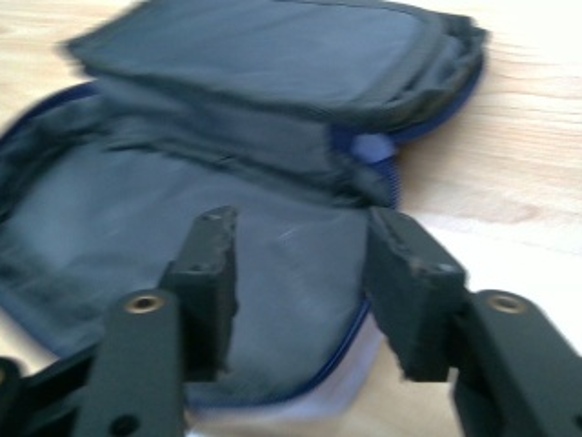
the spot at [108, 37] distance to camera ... 217mm.
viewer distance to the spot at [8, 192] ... 214mm.
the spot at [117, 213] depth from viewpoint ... 207mm.
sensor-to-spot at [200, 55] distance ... 178mm.
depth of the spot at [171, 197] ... 201mm.
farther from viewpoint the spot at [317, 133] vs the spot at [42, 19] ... The spot at [42, 19].
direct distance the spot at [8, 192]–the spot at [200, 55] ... 138mm.
